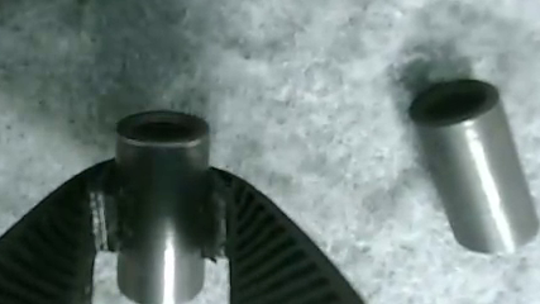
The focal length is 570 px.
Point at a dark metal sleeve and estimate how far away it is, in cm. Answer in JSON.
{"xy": [161, 207], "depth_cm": 10.5}
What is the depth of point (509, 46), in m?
0.120
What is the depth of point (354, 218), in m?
0.134
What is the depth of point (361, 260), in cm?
13.8
